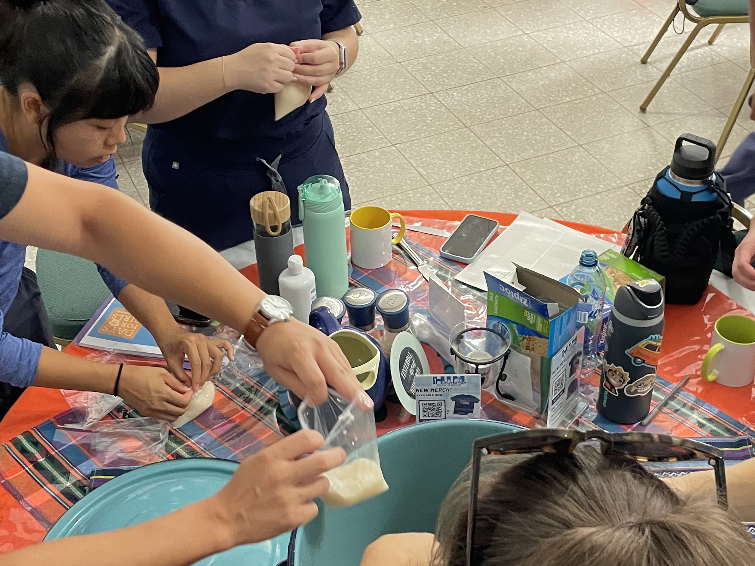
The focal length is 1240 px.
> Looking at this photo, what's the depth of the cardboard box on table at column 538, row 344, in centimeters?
155
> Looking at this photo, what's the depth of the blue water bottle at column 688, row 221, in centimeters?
173
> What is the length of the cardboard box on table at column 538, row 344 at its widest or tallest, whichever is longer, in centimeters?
20
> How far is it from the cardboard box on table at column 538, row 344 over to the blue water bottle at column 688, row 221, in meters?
0.33
